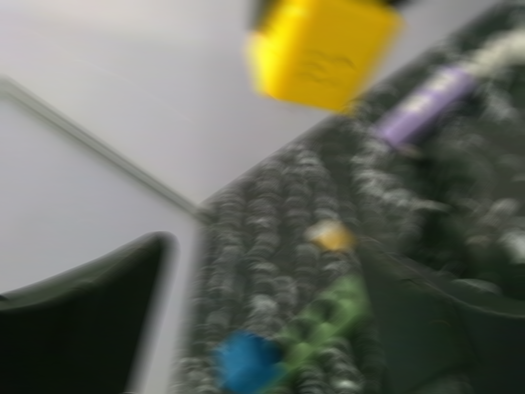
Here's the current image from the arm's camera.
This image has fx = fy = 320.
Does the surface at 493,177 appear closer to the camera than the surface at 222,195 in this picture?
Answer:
yes
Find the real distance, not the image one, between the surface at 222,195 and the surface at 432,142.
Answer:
59.4 cm
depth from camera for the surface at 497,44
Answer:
48.9 cm
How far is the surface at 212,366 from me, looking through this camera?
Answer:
59.6 cm
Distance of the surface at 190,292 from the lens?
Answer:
79.1 cm
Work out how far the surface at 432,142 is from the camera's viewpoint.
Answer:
53.3 cm
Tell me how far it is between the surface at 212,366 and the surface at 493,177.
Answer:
55.8 cm
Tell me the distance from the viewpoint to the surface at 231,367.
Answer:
44.3 cm
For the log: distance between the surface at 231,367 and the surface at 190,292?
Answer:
37.5 cm
